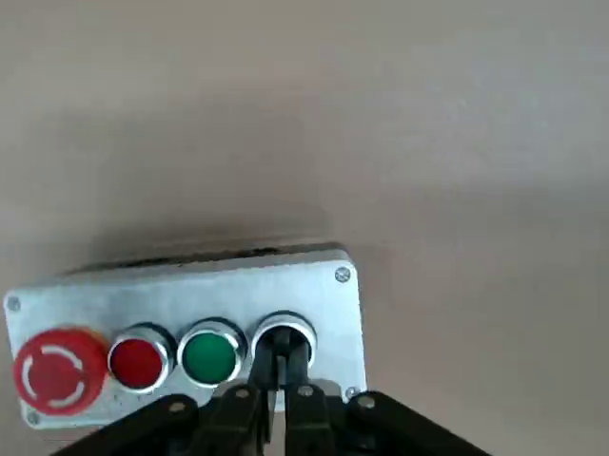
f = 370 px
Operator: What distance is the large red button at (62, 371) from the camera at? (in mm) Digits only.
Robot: 156
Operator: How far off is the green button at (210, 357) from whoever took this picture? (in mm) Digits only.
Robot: 160
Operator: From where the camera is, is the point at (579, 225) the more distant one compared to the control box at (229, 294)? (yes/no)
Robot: yes
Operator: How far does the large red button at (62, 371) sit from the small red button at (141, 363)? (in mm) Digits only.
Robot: 32
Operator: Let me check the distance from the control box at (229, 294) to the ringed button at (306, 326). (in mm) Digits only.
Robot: 38
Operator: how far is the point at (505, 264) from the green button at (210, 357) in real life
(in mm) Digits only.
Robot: 184
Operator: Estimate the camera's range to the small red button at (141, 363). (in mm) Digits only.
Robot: 162
